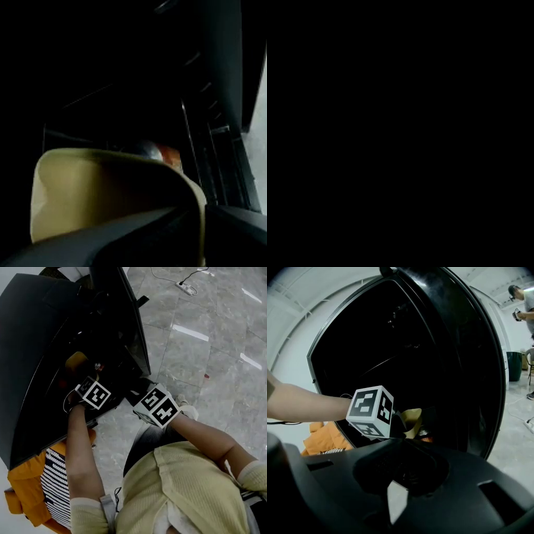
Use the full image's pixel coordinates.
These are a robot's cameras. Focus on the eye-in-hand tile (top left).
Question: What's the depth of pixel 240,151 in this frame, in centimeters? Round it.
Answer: 57 centimeters

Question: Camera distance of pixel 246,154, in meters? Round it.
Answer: 0.60 meters

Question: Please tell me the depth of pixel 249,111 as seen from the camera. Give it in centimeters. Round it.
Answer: 37 centimeters

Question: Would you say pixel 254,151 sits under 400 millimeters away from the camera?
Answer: no

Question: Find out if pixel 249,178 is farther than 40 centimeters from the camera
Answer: yes

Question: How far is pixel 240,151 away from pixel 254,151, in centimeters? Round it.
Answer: 9 centimeters

